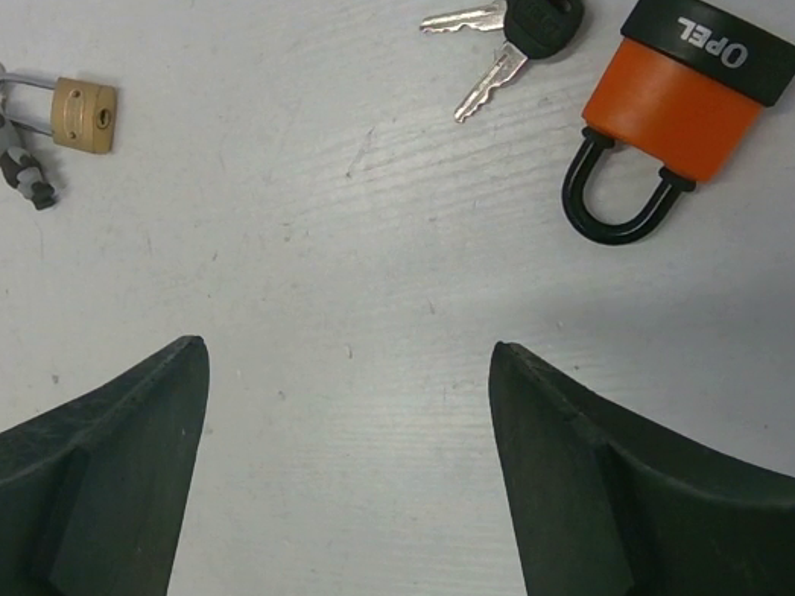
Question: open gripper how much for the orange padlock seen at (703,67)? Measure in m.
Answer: 0.042 meters.

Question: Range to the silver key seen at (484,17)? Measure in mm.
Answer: 222 millimeters.

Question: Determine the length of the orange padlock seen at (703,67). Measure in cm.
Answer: 7.2 centimeters.

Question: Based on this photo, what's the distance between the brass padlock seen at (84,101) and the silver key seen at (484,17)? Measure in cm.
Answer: 17.2 centimeters.

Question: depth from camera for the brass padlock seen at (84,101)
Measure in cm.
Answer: 28.3 centimeters.

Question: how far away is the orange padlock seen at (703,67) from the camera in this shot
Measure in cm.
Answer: 17.7 centimeters.

